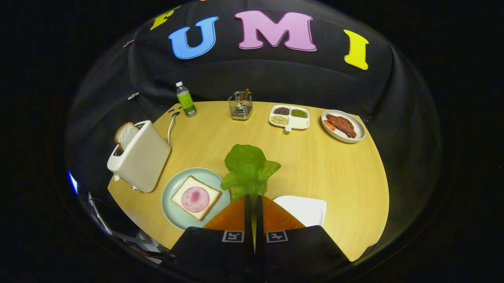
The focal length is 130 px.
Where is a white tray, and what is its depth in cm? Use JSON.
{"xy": [298, 123], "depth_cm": 47.2}
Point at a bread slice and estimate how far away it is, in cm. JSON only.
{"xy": [191, 182], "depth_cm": 29.6}
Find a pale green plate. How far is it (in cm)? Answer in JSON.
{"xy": [179, 217], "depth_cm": 23.5}
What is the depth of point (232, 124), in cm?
52.7
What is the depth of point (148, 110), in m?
0.738
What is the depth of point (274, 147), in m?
0.411
